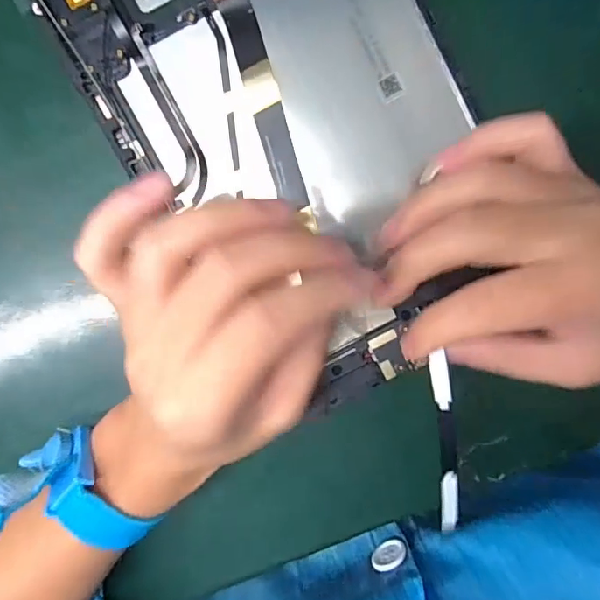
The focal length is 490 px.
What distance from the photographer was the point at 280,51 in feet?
0.690

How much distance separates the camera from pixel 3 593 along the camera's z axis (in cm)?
21.4

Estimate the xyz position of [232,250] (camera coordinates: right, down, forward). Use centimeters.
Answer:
(-2.0, -1.6, 14.9)

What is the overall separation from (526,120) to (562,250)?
0.051 meters

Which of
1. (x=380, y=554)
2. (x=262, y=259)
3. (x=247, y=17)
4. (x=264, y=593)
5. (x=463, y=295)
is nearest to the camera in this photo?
(x=262, y=259)

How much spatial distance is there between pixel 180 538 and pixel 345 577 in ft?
0.303

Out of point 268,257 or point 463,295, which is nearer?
point 268,257

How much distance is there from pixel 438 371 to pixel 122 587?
20.6 cm

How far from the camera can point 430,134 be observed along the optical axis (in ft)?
0.676

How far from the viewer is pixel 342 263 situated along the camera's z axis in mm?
155

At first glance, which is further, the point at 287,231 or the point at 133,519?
the point at 133,519

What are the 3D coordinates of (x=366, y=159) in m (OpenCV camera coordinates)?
(0.031, -0.063, 0.213)

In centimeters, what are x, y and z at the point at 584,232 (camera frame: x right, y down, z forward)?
(9.4, -2.3, 15.3)

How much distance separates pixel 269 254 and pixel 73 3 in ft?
0.500

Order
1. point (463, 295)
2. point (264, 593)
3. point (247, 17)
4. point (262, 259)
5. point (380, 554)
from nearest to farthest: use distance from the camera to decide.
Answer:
point (262, 259)
point (463, 295)
point (247, 17)
point (380, 554)
point (264, 593)

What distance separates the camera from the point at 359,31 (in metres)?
0.207

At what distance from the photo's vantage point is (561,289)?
161 mm

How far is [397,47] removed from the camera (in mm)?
205

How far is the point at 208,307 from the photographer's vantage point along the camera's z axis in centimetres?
14.8

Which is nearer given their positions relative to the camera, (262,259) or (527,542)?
(262,259)

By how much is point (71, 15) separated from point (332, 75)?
11.4 centimetres

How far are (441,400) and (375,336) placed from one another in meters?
0.045

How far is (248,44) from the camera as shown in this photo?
0.687 ft
